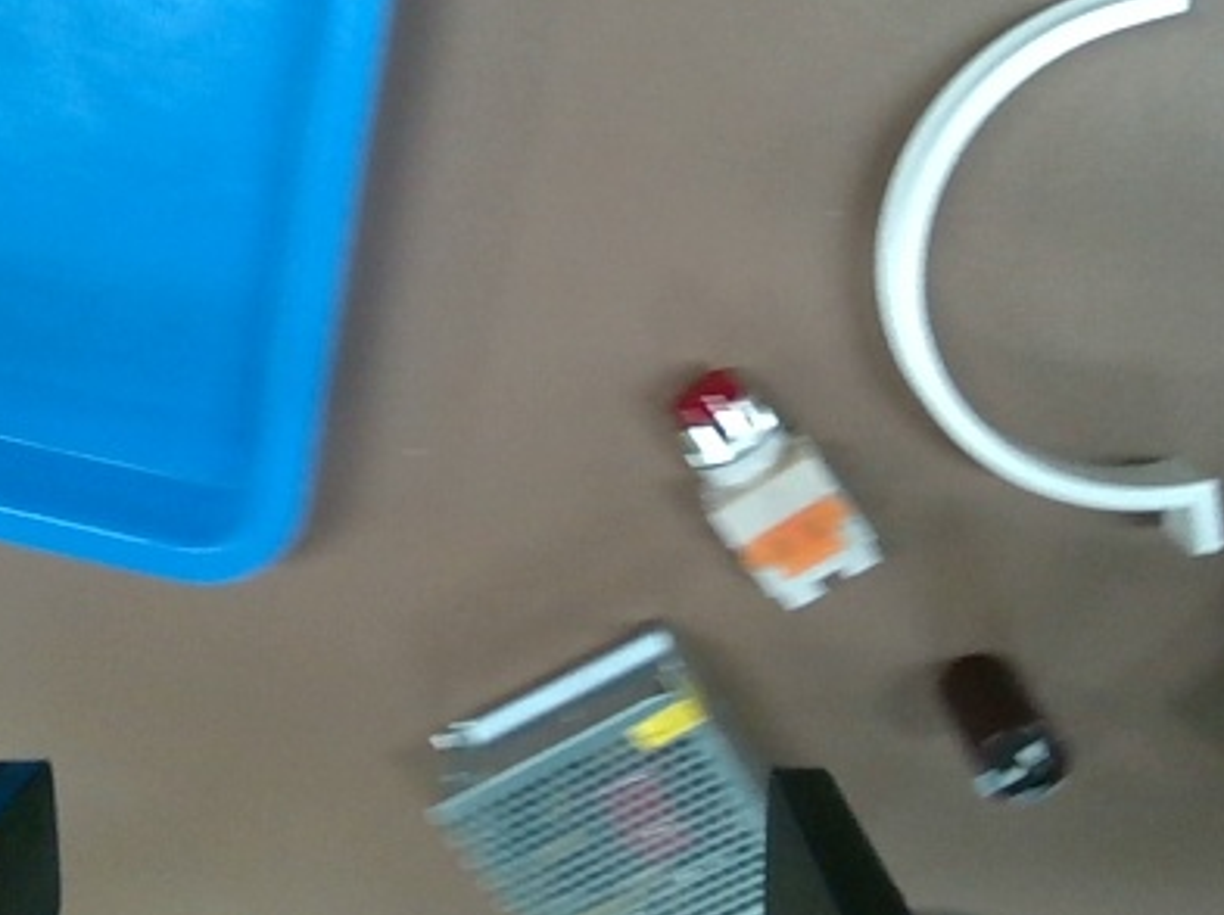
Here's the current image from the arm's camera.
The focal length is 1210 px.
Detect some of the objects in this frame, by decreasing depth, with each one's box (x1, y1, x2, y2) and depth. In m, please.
small black object: [937, 654, 1068, 803], 0.387 m
small glue bottle: [673, 370, 881, 610], 0.386 m

